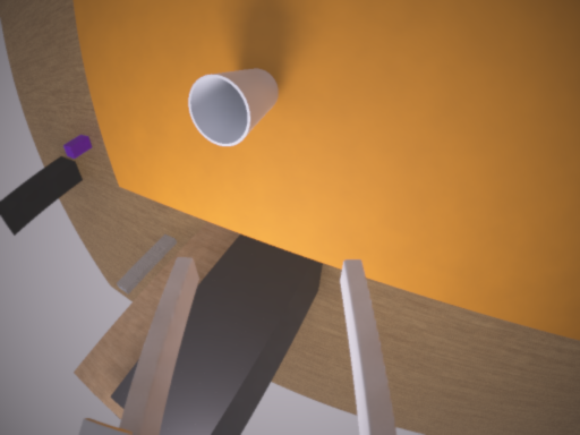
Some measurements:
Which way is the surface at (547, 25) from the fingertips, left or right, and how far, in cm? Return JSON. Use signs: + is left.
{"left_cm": -25}

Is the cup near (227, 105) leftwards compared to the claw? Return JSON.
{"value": true}

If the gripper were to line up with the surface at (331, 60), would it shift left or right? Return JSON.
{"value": "right"}

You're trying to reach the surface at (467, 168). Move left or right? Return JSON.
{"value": "right"}

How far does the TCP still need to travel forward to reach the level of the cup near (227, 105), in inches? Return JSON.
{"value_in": 11}

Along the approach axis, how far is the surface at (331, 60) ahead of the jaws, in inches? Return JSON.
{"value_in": 10}

